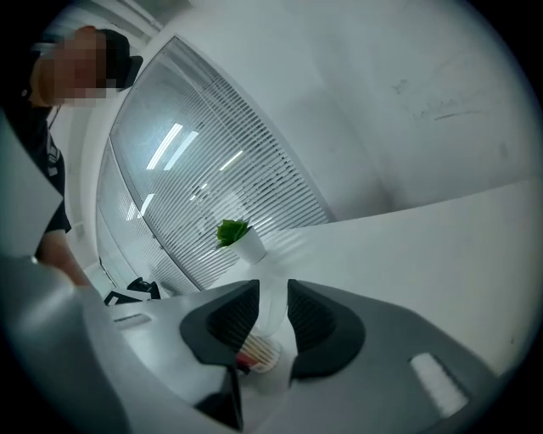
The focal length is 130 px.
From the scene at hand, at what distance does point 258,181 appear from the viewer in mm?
614

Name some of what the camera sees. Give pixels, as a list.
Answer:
- lid [254,352]

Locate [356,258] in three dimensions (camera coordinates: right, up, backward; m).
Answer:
(0.143, -0.072, -0.186)

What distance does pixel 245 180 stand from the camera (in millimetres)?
621

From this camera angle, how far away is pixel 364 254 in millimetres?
182

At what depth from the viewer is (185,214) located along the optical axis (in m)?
0.731

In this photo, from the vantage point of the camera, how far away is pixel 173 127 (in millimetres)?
573

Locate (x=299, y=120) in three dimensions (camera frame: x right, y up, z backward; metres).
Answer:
(0.127, 0.424, -0.487)

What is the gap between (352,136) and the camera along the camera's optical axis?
0.460 metres

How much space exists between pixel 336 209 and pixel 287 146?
14.86 inches

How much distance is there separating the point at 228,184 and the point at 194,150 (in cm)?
28.6

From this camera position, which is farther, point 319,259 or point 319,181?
point 319,181

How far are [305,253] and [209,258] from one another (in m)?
0.741

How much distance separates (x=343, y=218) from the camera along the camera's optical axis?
1.900 ft

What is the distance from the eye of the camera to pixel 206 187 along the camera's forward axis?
660mm

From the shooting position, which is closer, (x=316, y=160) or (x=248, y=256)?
(x=248, y=256)

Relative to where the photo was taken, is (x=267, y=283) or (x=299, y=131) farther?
(x=299, y=131)

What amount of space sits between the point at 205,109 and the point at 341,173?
77.3 centimetres
